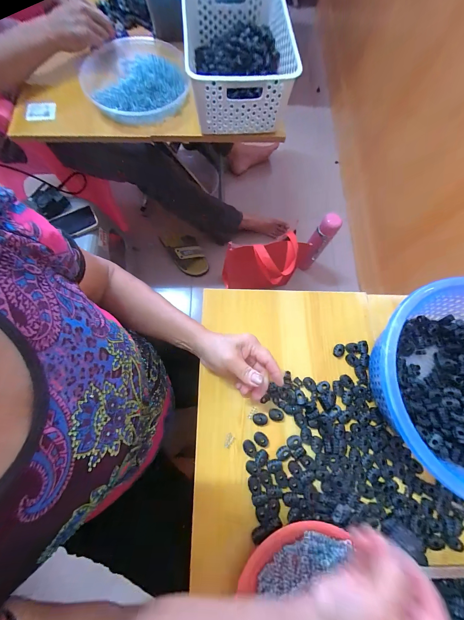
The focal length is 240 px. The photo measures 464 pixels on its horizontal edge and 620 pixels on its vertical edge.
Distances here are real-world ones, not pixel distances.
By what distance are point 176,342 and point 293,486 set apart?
0.875 ft

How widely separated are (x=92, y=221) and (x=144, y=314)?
463 millimetres

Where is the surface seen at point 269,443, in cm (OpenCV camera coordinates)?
(5.6, 19.8, 35.3)

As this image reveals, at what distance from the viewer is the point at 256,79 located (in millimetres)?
412

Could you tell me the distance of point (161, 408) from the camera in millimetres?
387

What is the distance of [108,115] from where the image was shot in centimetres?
52.1

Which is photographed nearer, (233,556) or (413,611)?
(413,611)

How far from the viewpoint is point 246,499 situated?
331mm

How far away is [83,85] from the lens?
1.719 ft

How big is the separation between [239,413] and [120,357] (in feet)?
0.666

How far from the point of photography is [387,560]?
21.7 cm

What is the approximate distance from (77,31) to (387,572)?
3.284 ft

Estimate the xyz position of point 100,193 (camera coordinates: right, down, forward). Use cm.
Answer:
(-42.7, -37.5, 76.9)

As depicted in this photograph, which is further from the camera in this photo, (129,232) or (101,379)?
(129,232)

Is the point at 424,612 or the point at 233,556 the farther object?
the point at 233,556

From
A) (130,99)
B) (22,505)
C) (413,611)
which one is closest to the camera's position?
(22,505)

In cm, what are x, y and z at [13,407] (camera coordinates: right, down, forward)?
(-16.6, 7.4, 18.0)

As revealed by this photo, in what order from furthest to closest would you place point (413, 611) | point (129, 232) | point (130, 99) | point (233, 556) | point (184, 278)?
point (184, 278)
point (129, 232)
point (130, 99)
point (233, 556)
point (413, 611)

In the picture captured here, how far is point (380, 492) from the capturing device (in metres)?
0.338

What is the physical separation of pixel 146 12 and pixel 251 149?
55.5cm

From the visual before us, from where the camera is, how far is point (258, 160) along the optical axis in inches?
45.60

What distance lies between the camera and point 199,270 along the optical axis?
97.0cm

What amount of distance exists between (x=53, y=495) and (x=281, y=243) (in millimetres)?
669
